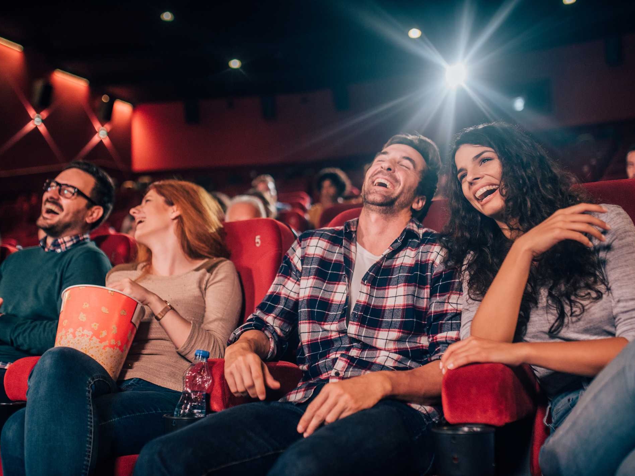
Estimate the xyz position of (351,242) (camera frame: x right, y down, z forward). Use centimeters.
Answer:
(9, 1, 141)

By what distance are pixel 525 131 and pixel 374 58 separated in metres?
6.65

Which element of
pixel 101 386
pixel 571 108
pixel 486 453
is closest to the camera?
pixel 486 453

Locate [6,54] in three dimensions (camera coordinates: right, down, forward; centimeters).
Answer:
(-371, -219, 656)

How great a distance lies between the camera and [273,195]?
165 inches

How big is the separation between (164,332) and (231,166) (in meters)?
7.45

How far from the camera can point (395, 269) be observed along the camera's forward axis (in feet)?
4.23

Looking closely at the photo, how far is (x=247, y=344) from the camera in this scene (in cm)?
119

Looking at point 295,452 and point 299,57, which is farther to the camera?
point 299,57

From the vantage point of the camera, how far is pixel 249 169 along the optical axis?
8.66 meters

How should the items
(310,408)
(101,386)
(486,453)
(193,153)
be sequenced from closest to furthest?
(486,453)
(310,408)
(101,386)
(193,153)

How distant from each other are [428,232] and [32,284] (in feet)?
3.94

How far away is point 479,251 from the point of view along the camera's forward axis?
4.06 feet

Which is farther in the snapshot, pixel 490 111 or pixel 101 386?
pixel 490 111

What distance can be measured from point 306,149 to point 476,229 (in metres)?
7.42

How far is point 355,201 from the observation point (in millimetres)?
4129

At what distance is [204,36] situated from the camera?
6599 millimetres

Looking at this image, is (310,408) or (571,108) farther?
(571,108)

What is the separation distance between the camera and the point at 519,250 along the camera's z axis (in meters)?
1.02

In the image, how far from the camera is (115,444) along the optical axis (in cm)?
116

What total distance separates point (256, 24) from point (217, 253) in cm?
536

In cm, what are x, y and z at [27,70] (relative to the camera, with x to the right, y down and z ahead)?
(-361, -208, 683)

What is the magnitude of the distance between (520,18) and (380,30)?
1611 millimetres
